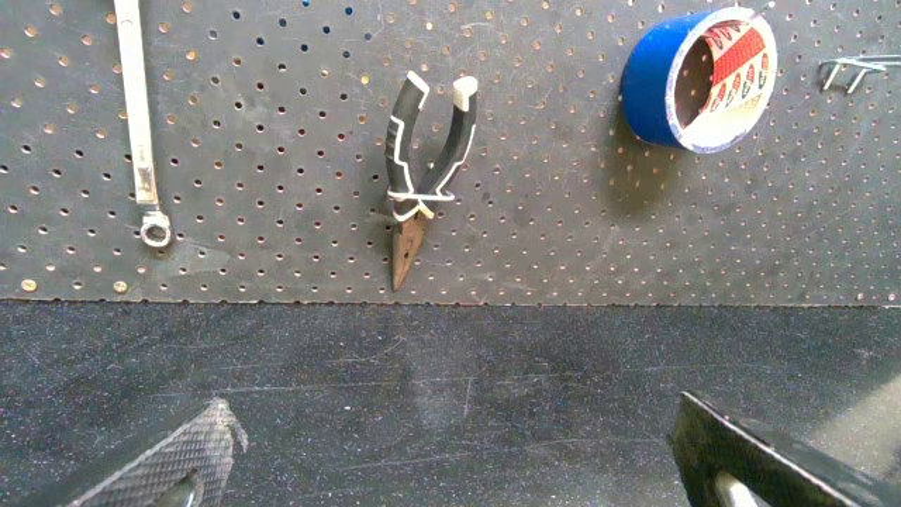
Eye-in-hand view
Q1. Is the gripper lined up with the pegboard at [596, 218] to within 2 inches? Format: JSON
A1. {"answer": false}

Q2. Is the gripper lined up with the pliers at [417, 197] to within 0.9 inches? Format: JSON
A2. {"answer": false}

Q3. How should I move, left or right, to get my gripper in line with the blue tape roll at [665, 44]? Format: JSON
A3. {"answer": "right"}

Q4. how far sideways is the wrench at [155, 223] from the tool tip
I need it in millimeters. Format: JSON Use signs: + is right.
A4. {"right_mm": -201}

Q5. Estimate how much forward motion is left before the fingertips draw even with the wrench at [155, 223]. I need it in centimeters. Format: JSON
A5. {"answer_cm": 19.3}

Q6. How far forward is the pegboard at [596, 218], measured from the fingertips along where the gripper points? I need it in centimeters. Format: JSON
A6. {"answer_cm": 29.7}

